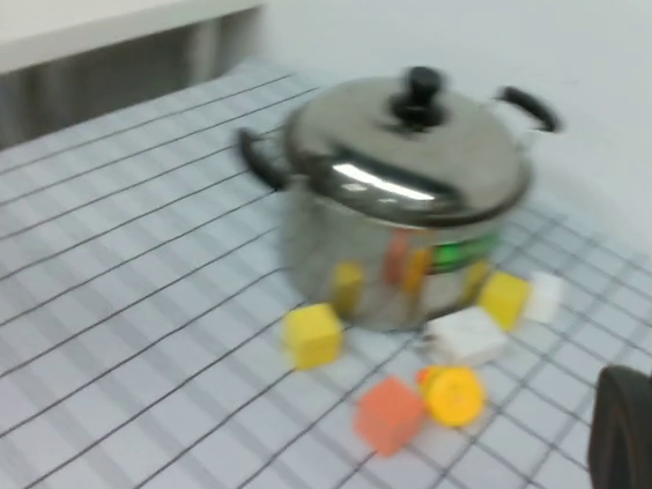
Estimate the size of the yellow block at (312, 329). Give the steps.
Actual size: about 4.8 cm
Opposite edges: (305, 307), (323, 363)
Size in the image = sqrt((323 - 305)^2 + (363 - 307)^2) = 59 px
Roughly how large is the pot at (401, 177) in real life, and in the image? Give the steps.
Actual size: about 23.1 cm
Opposite edges: (280, 245), (524, 147)
Size in the image = sqrt((524 - 280)^2 + (245 - 147)^2) = 263 px
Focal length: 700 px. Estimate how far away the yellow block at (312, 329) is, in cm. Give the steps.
Distance = focal length * actual size / size in the image = 700 * 4.8 / 59 = 56.9 cm
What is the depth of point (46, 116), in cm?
95.5
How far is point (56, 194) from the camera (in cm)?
69.7
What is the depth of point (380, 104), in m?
0.595
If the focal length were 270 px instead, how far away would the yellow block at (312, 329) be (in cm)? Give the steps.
Distance = focal length * actual size / size in the image = 270 * 4.8 / 59 = 22.0 cm
